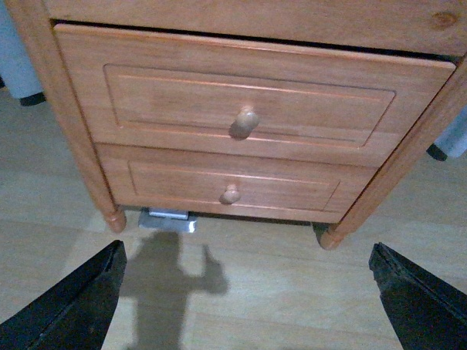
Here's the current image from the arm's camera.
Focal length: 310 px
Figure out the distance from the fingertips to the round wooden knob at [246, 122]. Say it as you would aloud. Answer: twenty-three centimetres
